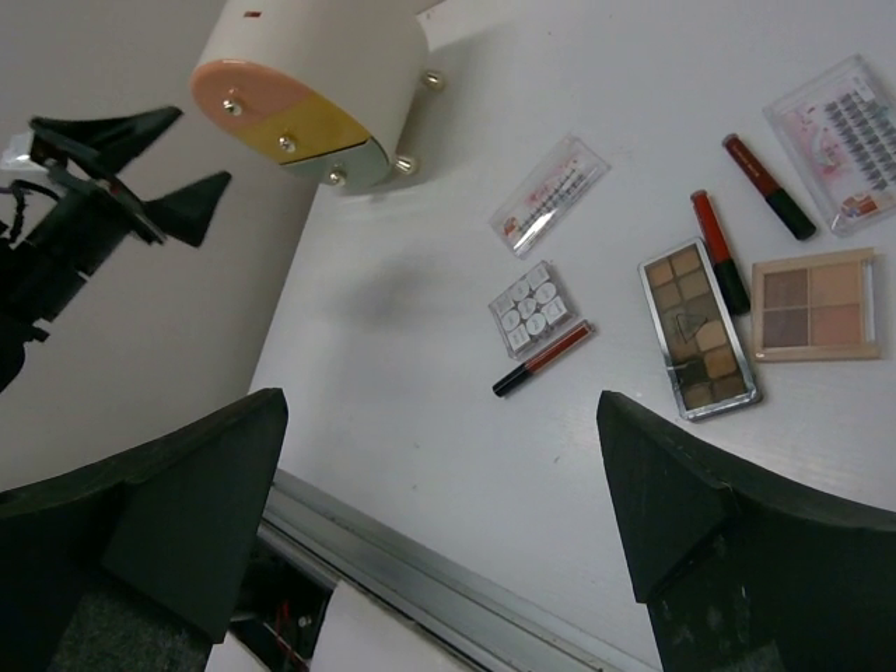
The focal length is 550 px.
Query: Identify whichever of the small palette near x=534, y=311 and the long brown eyeshadow palette near x=707, y=367 lies farther from the camera. Tell me briefly.
Result: That's the small palette.
Query: In this image, is the small palette near x=534, y=311 narrower than 3 centimeters? True or false?
Result: False.
Query: How far should the jaws open to grab the long brown eyeshadow palette near x=707, y=367? Tell me briefly.
Result: 4.9 centimeters or so.
